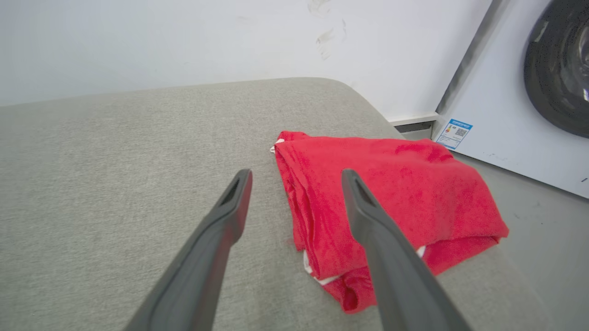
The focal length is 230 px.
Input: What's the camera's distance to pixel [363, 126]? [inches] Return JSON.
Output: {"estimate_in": 12.8}
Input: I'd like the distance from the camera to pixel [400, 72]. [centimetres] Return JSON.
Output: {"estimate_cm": 70.5}
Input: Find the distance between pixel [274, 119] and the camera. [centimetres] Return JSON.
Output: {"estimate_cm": 31.2}
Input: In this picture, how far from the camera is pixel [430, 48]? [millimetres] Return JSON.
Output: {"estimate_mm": 673}
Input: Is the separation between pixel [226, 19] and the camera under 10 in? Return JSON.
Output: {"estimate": false}
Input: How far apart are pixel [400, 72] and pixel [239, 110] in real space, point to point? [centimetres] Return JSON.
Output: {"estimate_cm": 60.2}
